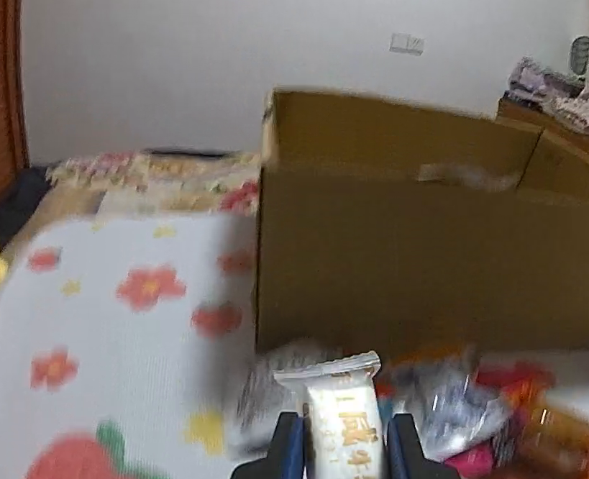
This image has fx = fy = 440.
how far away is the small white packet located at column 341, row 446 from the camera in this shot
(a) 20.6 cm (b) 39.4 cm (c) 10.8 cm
(c)
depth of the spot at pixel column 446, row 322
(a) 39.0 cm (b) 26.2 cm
(b)
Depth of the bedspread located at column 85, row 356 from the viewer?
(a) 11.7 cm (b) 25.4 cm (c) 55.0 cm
(b)
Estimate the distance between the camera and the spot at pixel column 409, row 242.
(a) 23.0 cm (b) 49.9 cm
(a)
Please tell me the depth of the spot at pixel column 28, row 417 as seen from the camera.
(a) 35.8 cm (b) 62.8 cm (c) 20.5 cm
(c)
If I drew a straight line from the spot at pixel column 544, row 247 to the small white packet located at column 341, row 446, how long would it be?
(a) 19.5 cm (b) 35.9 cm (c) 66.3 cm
(a)
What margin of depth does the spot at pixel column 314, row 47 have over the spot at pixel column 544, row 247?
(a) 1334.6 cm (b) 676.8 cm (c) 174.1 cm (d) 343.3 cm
(c)
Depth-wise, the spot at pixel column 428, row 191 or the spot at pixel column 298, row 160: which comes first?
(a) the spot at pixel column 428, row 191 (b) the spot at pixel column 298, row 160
(a)
